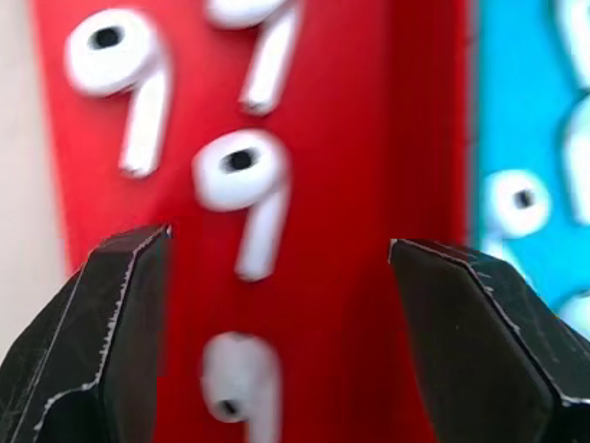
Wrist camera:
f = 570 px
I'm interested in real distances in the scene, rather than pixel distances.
Input: Now find how far the spot at (561, 250) is from the spot at (249, 55). A rough figure will do. Tell me briefly.
Output: That's roughly 86 millimetres.
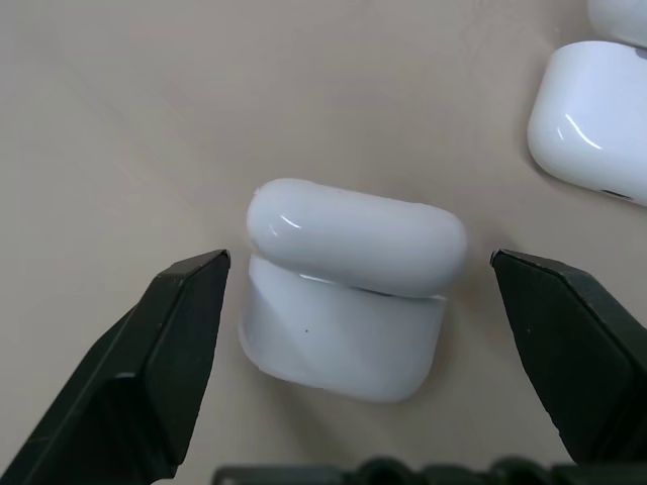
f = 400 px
Input: Now find how far the spot at (356, 156) is from the glossy white case @ (349, 293). A rough figure will do. Tell me briefly.
Output: That's roughly 38 millimetres.
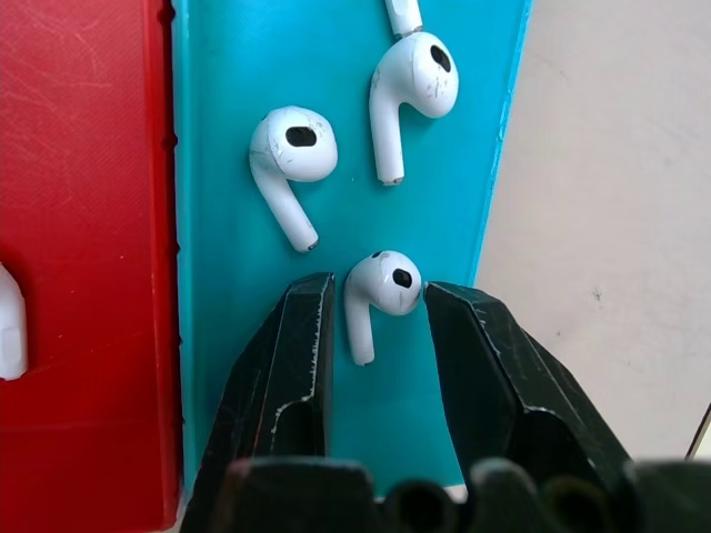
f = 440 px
Input: Now find how far the spot at (430, 249) is from the spot at (326, 191). A rough figure will do. Tell me briefly.
Output: That's roughly 31 millimetres.
